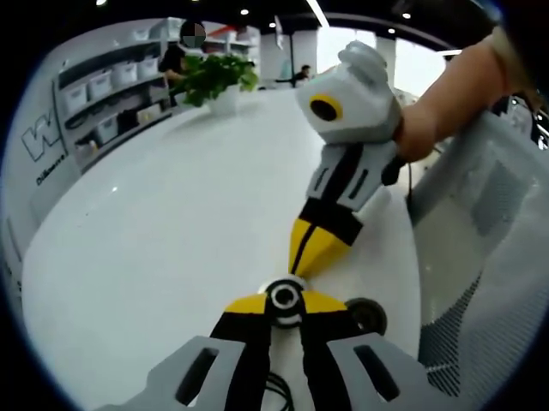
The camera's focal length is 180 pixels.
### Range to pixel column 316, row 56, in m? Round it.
3.20 m

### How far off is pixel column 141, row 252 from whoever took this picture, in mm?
174 mm

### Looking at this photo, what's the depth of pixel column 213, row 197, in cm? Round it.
24 cm

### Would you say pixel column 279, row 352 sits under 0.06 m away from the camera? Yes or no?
no

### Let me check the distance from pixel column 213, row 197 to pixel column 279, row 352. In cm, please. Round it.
21 cm

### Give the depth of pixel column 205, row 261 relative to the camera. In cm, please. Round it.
17 cm

